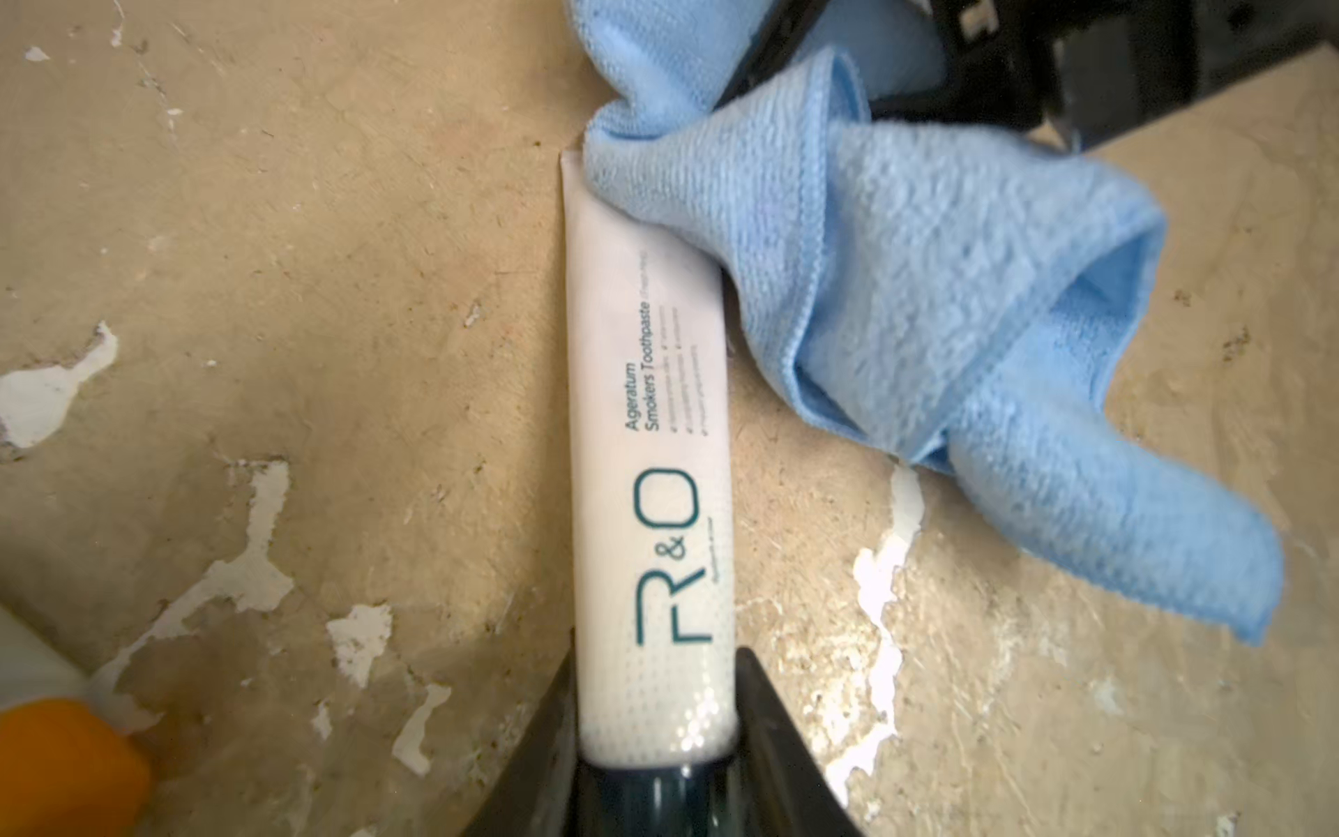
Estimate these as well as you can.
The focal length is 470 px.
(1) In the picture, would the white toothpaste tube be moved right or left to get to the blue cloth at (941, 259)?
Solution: right
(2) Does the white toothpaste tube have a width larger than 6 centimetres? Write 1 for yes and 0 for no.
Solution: 0
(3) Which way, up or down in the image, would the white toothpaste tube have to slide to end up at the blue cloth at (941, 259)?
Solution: up
